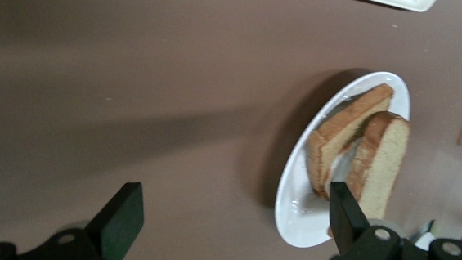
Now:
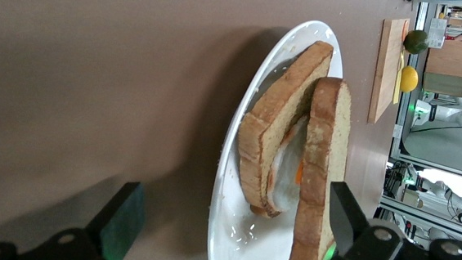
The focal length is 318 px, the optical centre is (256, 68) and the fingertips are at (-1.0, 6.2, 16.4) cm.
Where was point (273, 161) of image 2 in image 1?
[331, 163]
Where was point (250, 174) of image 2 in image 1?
[313, 168]
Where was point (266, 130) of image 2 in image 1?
[325, 144]
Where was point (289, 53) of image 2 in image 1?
[356, 91]
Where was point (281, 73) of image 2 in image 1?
[348, 104]
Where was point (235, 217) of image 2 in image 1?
[300, 193]
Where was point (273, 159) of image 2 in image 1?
[331, 162]
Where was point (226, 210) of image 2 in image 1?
[293, 187]
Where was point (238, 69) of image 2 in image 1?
[317, 98]
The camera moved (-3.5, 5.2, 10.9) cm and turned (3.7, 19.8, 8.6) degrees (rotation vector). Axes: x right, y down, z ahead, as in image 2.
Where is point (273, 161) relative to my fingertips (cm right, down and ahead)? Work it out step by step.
Match in image 1: (331, 163)
Lens distortion: small
Corrected for the turn = (331, 163) rotated by (-3.7, -19.8, -8.6) degrees = (235, 179)
Shift in x = 235 - 273 = -38 px
Pixels from centre = 235 - 256 = -21 px
Depth = (focal length * move right - pixels from centre * move ahead) / shift = (318 * (-3.5) - (-21) * 10.9) / (-38) = (-1113 - (-228.9)) / (-38) = -884.1 / (-38) = 23.3 cm
Right of the camera = (x - centre x) * depth / focal length = (273 - 256) * 23.3 / 318 = 1.2 cm
Down from the camera = (y - centre y) * depth / focal length = (161 - 68) * 23.3 / 318 = 6.8 cm
Offset = (right, down, depth) - fingertips = (1.2, 6.8, 23.3) - (-1.0, 6.2, 16.4) = (2.2, 0.6, 6.9) cm
Is that point where the fingertips would close? no
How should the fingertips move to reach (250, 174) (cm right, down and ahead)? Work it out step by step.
Match in image 1: (313, 168)
Lens distortion: small
Corrected for the turn = (313, 168) rotated by (-3.7, -19.8, -8.6) degrees = (219, 189)
Shift in x = 219 - 250 = -31 px
Pixels from centre = 219 - 256 = -37 px
Depth = (focal length * move right - pixels from centre * move ahead) / shift = (318 * (-3.5) - (-37) * 10.9) / (-31) = (-1113 - (-403.3)) / (-31) = -709.7 / (-31) = 22.9 cm
Right of the camera = (x - centre x) * depth / focal length = (250 - 256) * 22.9 / 318 = -0.4 cm
Down from the camera = (y - centre y) * depth / focal length = (174 - 68) * 22.9 / 318 = 7.6 cm
Offset = (right, down, depth) - fingertips = (-0.4, 7.6, 22.9) - (-1.0, 6.2, 16.4) = (0.6, 1.4, 6.5) cm
Is that point where the fingertips would close? no
